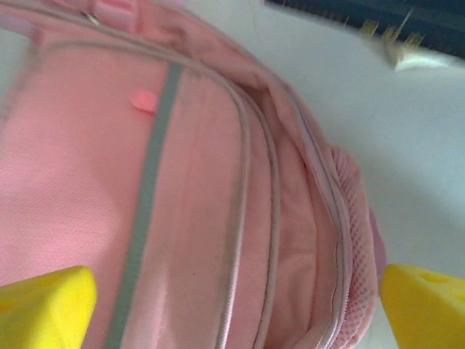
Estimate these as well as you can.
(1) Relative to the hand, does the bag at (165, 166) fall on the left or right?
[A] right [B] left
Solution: [B]
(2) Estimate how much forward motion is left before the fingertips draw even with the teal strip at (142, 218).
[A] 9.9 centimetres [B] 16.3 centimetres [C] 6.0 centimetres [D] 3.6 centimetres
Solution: [C]
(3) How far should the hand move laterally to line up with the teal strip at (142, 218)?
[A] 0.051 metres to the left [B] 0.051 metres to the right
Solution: [A]
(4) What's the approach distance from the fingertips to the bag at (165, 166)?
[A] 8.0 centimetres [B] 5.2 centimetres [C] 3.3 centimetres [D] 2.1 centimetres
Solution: [A]
